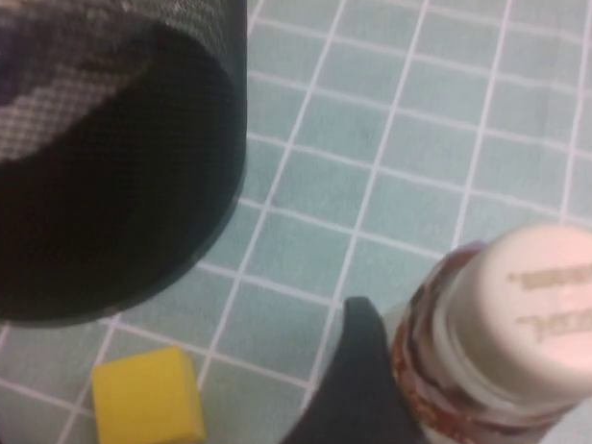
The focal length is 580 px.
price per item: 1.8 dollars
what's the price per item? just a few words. 1.8 dollars per item
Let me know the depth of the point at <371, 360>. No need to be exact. Approx. 9 cm
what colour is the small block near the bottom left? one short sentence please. the block is yellow.
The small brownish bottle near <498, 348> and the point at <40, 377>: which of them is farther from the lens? The point at <40, 377>
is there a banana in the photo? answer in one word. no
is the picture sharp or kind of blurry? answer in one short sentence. it's a bit blurry, especially the things close to the camera.
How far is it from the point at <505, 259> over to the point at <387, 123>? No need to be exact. Approx. 23 cm
